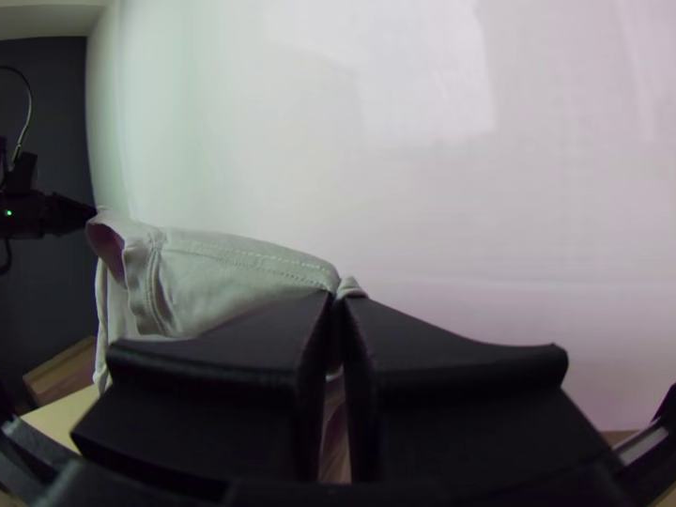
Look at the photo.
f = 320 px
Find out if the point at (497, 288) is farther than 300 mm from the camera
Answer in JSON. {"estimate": true}
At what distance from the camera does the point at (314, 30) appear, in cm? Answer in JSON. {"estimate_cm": 41}
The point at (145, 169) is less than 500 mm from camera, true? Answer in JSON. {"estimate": false}
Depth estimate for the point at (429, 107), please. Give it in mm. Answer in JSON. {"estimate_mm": 376}
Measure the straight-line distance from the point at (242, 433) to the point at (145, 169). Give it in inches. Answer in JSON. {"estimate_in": 39}
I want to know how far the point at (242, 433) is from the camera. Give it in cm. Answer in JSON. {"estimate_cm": 4}
